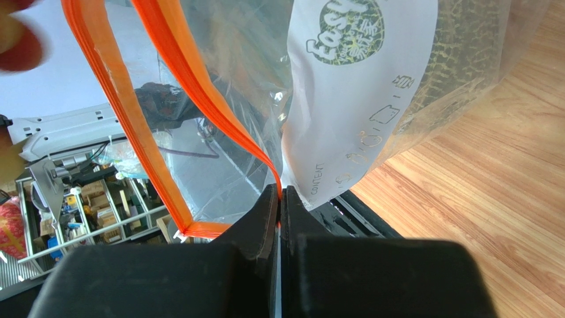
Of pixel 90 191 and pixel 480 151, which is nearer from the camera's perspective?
pixel 480 151

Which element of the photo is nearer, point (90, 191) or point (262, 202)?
point (262, 202)

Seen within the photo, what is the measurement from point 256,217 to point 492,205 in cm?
24.4

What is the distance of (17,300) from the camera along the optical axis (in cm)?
351.7

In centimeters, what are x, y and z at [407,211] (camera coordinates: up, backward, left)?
(-5.9, -31.4, -14.3)

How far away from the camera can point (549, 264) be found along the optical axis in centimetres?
22.5

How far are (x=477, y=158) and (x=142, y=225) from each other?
4596 mm

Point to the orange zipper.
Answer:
[182, 74]

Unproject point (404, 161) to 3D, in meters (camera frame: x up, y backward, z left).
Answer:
(-0.004, -0.300, -0.133)

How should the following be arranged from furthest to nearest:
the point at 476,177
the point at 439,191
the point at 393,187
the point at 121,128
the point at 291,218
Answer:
the point at 121,128
the point at 393,187
the point at 439,191
the point at 476,177
the point at 291,218

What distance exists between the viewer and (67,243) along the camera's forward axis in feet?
12.626

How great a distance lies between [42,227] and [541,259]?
207.64 inches

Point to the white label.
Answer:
(344, 106)

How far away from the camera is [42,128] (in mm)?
469

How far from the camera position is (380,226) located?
14.05 inches

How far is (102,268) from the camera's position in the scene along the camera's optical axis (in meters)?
0.033

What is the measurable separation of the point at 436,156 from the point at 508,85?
82 millimetres

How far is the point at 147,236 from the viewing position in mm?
3999

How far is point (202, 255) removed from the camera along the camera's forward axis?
0.111ft
